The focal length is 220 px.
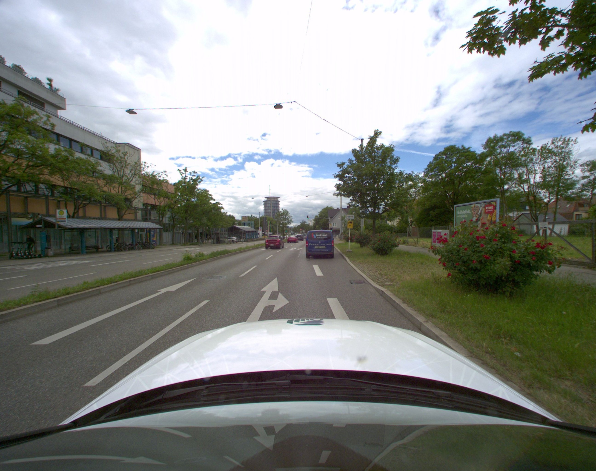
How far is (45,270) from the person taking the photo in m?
11.8

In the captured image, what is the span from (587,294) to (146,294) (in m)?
9.28

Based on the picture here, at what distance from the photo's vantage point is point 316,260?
13487 millimetres

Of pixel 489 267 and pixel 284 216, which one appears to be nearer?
pixel 489 267

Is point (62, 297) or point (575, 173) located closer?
point (62, 297)

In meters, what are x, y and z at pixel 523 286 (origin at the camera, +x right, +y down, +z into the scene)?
(5.19, 1.21, 5.23)

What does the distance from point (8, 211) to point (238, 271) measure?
32.0 metres

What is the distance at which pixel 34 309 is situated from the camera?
172 inches

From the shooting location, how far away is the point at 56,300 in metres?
4.80

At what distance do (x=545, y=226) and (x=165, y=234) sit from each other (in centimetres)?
5823

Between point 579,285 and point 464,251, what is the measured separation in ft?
8.55

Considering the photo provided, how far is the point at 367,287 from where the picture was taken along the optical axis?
6.44m

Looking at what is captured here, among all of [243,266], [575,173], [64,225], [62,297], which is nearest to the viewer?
[62,297]

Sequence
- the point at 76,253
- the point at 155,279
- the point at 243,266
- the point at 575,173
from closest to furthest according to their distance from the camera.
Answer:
the point at 155,279 → the point at 243,266 → the point at 76,253 → the point at 575,173

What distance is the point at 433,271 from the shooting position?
24.2 ft

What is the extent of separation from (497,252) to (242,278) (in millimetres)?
7074

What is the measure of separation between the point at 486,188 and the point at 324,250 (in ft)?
95.1

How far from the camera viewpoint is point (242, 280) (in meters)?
7.50

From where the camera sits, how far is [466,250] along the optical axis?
4906mm

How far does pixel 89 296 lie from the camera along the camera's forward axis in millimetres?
5500

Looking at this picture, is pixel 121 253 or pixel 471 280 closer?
pixel 471 280

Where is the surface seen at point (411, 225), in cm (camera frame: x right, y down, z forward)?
(2351, -176, 4801)

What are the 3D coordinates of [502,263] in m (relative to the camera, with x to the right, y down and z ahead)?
(3.65, 0.52, 4.05)
